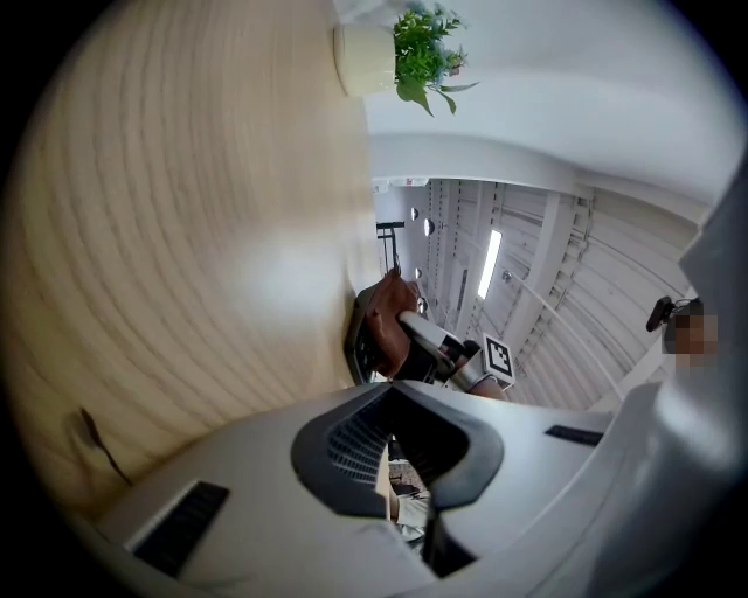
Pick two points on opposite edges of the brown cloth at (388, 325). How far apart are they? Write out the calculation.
Physical size ~ 15.6 cm
Edges: (380, 373), (398, 269)
Apparent size = sqrt((398 - 380)**2 + (373 - 269)**2) = 106 px
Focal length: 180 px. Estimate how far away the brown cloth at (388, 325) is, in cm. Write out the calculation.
Distance = focal length * physical size / apparent size = 180 * 15.6 / 106 = 26.5 cm
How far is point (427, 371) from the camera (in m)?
0.23
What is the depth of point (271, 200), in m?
0.07
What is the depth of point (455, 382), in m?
0.20
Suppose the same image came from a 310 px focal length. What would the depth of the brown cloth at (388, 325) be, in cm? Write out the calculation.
Distance = focal length * physical size / apparent size = 310 * 15.6 / 106 = 45.6 cm
